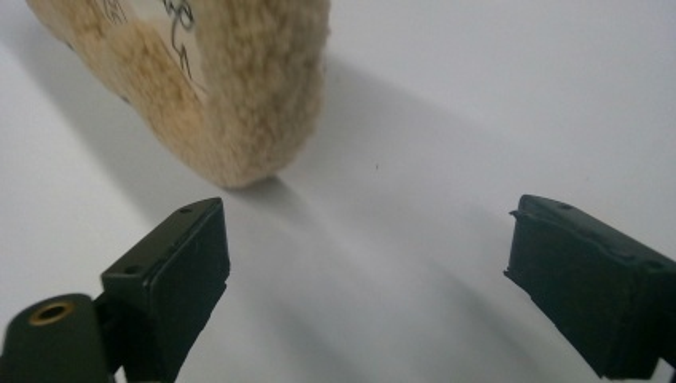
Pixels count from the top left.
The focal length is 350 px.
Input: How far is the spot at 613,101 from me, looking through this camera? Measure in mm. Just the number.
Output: 164
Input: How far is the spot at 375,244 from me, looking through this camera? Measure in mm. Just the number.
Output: 133
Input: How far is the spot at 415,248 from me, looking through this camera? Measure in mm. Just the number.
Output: 130
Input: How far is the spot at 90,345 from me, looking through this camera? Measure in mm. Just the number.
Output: 52
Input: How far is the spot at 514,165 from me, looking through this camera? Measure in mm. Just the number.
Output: 148
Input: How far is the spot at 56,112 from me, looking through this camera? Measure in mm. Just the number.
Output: 202
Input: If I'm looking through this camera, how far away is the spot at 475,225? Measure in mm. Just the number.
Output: 133
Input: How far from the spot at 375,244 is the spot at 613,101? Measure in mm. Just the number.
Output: 137
